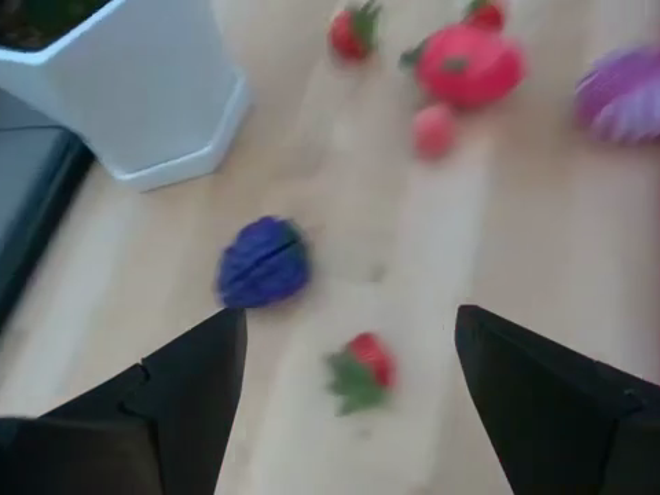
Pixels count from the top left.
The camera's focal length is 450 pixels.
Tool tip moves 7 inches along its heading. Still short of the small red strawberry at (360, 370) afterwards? nope
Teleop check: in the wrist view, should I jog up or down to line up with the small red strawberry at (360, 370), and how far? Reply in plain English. Shift 3.0 inches down to line up.
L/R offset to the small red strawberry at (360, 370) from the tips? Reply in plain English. Probably 0.5 inches right.
